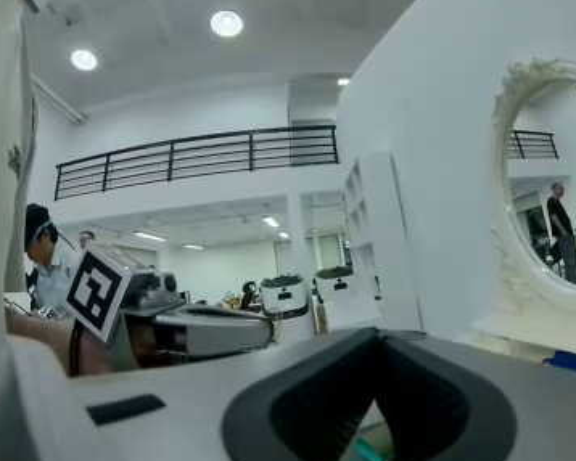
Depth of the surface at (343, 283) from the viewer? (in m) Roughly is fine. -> 2.94 metres.
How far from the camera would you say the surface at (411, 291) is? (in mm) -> 1461 millimetres.
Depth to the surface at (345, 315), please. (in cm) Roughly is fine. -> 171 centimetres.
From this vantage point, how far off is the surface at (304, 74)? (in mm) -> 4091 millimetres.
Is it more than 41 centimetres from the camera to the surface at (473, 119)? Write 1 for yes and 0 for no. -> 1
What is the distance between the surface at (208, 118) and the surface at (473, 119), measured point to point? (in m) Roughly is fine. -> 4.74 metres.
